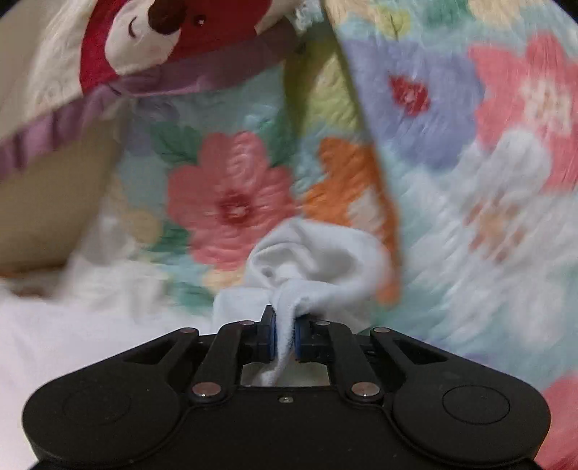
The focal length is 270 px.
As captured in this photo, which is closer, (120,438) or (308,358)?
(120,438)

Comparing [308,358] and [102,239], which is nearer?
[308,358]

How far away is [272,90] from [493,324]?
11.40 inches

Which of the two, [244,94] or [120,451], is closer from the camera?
[120,451]

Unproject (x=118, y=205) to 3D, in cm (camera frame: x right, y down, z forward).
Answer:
(-17.5, -4.7, 24.0)

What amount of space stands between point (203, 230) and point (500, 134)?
29.8cm

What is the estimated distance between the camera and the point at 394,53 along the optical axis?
6.88 inches

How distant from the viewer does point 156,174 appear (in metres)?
0.24

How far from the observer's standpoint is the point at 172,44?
0.549 ft

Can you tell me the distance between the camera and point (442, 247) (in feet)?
0.58

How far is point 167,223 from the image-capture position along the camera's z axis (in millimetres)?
271

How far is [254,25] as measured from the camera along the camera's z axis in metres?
0.20

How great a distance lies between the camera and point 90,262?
223mm

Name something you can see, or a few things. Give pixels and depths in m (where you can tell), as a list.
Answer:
- white T-shirt (318, 260)
- floral quilt (452, 163): 0.168 m

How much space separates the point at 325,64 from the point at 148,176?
0.22 meters

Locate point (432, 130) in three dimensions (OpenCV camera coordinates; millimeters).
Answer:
(113, -93, 172)

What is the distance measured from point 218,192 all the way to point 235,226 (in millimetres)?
42

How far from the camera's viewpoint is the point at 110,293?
202mm
